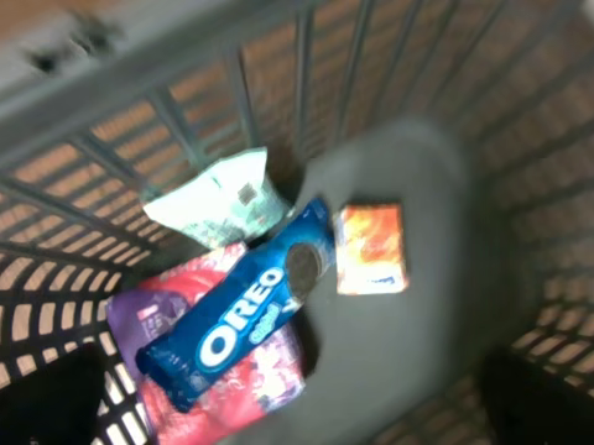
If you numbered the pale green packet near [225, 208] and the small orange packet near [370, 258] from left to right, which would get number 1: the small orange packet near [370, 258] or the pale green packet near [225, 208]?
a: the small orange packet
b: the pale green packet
b
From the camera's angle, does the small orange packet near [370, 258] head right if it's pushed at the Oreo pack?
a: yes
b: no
b
